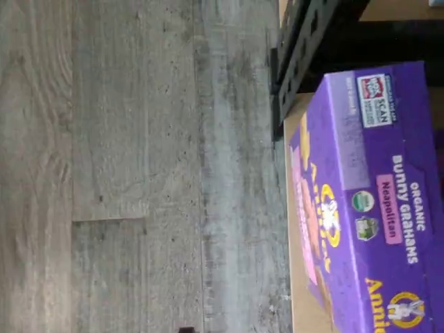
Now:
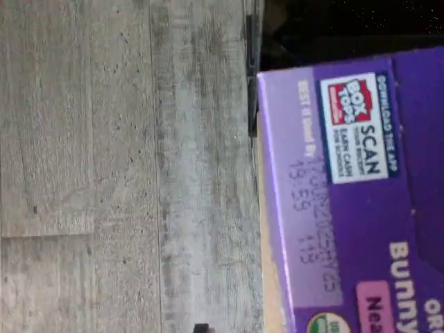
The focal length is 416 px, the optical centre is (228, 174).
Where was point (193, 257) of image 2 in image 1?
[228, 236]
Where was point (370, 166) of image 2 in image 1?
[382, 118]
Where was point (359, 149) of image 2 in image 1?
[377, 110]
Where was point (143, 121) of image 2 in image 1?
[188, 128]
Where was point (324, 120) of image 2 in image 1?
[359, 96]
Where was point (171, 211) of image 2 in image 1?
[210, 200]
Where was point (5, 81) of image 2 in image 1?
[78, 97]
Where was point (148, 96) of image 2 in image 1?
[192, 109]
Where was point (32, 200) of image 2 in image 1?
[98, 191]
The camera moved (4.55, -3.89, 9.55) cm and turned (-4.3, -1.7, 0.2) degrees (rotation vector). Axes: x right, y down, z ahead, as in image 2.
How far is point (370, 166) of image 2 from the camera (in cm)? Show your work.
In image 1: (382, 118)
Lens distortion: small
Corrected for the turn = (382, 118) rotated by (4.3, 1.7, -0.2) degrees = (398, 84)
Disparity in y = 84 − 166 = -82 px
Pixels from centre = 84 − 174 = -90 px
Depth = (focal length × move down − pixels from centre × move ahead) / disparity = (416 × (-3.89) − (-90) × 9.55) / (-82) = (-1618.24 − (-859.5)) / (-82) = -758.74 / (-82) = 9.3 cm
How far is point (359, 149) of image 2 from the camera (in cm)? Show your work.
In image 1: (377, 110)
Lens distortion: small
Corrected for the turn = (377, 110) rotated by (4.3, 1.7, -0.2) degrees = (393, 76)
Disparity in y = 76 − 149 = -73 px
Pixels from centre = 76 − 174 = -98 px
Depth = (focal length × move down − pixels from centre × move ahead) / disparity = (416 × (-3.89) − (-98) × 9.55) / (-73) = (-1618.24 − (-935.9)) / (-73) = -682.34 / (-73) = 9.3 cm
